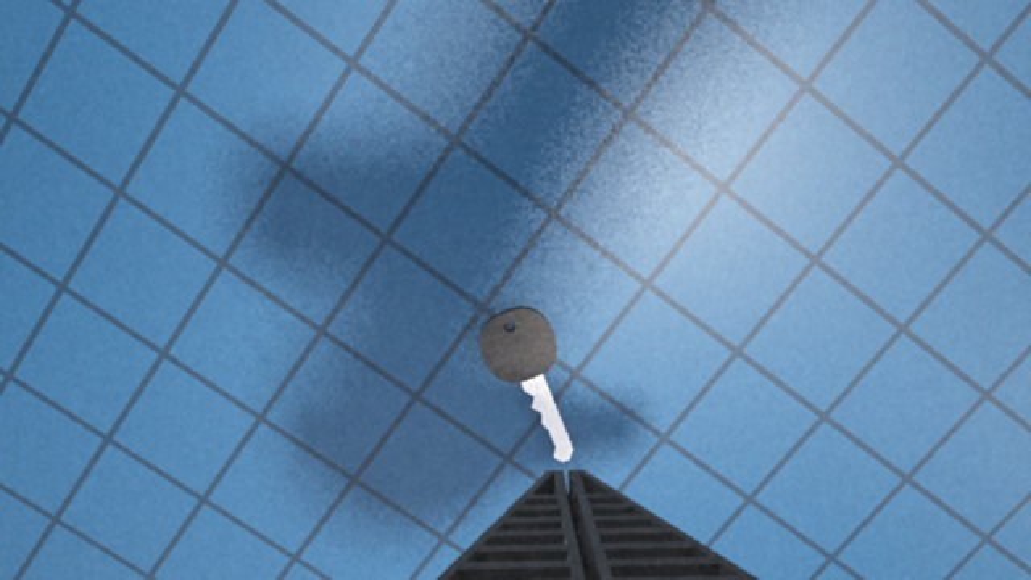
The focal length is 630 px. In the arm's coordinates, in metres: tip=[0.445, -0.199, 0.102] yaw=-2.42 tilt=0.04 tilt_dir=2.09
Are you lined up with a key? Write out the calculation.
Key: pixel (525, 363)
Going straight down, the gripper lands at: (552, 390)
Error right in the picture ≈ -0.009 m
Error up in the picture ≈ 0.011 m
Picture right, in the arm's axes = (cos(yaw), sin(yaw)) = (cos(-2.42), sin(-2.42)) = (-0.751, -0.661)
Picture up, in the arm's axes = (-sin(yaw), cos(yaw)) = (0.661, -0.751)
Move = error right · picture right + error up · picture up = -0.009 · (-0.751, -0.661) + 0.011 · (0.661, -0.751) = (0.014, -0.002) m
Target = tip + move = (0.445, -0.199) + (0.014, -0.002) = (0.459, -0.201) m
Length of the move = √(0.014² + (-0.002)²) = 0.014 m
Lined up (within 0.02 m)? 0.014 < 0.02, so yes
